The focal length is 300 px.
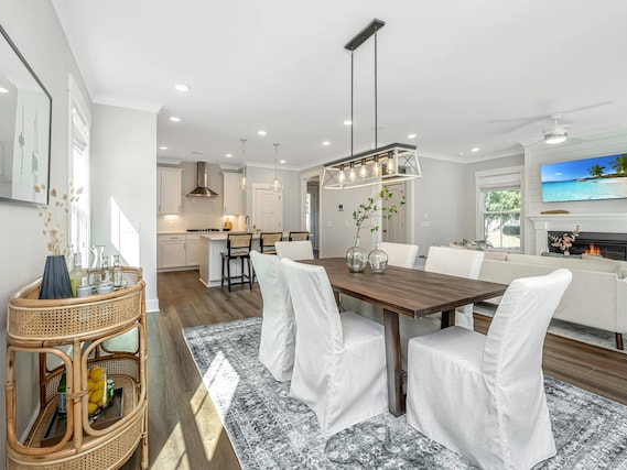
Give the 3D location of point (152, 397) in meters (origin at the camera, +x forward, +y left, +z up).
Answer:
(1.94, 1.07, -1.09)

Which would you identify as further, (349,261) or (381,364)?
(349,261)

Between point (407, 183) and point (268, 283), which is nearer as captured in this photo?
point (268, 283)

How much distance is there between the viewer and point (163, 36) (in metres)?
2.35

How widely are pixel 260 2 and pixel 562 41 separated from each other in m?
2.50

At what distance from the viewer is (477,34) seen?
2.46 m

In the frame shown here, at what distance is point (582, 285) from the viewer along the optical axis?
2953 millimetres

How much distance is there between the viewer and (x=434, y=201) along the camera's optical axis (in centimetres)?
680

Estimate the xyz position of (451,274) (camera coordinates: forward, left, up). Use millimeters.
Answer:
(2629, -1176, -342)

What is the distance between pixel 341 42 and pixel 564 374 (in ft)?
10.3

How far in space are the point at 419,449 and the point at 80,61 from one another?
392 cm

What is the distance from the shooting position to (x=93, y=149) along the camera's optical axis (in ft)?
11.1

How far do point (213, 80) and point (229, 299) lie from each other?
2.89 metres

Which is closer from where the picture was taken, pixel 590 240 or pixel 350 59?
pixel 350 59

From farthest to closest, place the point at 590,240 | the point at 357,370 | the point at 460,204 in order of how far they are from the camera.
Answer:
the point at 460,204 → the point at 590,240 → the point at 357,370

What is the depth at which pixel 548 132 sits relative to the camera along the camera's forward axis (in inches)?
198

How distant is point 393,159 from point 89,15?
254cm

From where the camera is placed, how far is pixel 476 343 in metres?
1.68

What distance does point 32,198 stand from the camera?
1524mm

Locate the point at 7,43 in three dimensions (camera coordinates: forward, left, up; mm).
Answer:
(1219, 1316, 822)

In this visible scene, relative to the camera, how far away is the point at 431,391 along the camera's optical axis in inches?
63.9

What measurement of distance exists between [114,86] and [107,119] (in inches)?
18.4

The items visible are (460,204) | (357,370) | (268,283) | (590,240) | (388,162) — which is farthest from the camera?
(460,204)
